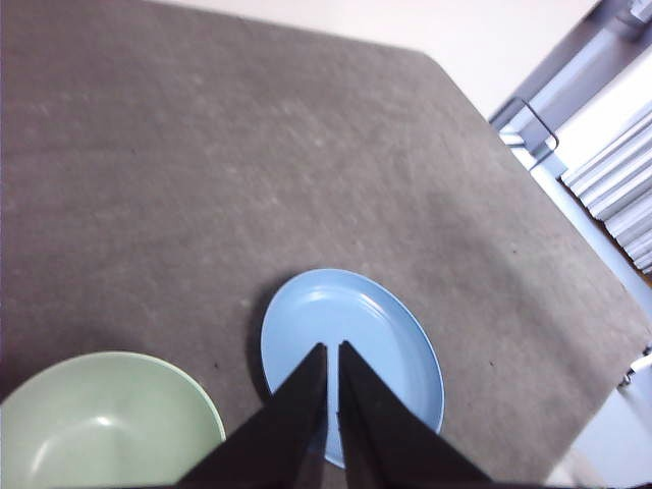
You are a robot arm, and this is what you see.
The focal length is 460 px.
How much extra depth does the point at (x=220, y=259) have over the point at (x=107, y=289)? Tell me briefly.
7.4 centimetres behind.
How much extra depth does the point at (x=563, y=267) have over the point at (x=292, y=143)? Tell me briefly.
19.8 centimetres behind.
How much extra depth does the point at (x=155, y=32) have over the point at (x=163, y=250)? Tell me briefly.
18.5 centimetres behind.
